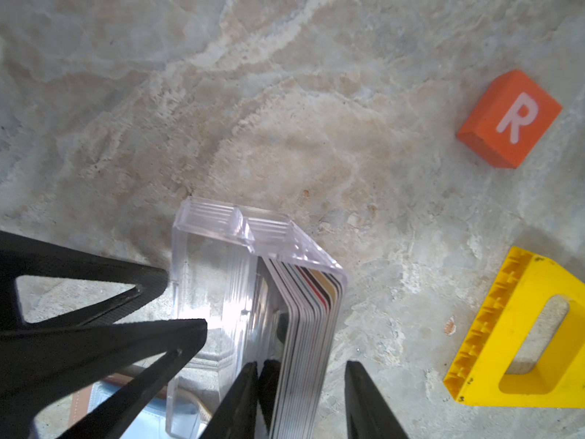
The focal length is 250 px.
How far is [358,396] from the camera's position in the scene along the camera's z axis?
0.07 m

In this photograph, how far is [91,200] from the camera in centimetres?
14.6

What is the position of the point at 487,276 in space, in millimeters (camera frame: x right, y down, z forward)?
(120, 33, 143)

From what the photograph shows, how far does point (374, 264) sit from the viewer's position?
146mm

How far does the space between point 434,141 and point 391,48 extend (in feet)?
0.16

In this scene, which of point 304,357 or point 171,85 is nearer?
point 304,357

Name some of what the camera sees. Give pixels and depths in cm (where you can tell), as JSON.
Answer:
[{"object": "credit cards", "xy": [305, 304], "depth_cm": 7.7}, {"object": "clear acrylic stand", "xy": [210, 266]}]

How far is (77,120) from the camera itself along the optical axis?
0.14 meters

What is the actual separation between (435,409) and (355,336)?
0.273ft

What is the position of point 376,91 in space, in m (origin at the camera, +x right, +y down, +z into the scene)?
(0.043, -0.061, 0.129)

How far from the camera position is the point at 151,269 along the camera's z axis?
145 millimetres

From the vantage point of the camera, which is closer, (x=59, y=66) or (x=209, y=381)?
(x=59, y=66)

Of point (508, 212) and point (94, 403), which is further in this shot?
point (94, 403)

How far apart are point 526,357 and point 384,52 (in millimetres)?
200

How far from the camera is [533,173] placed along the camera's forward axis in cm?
13.2

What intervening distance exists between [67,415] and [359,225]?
24.4cm

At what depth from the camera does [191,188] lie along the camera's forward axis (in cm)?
14.2

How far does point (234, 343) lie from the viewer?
0.15 meters
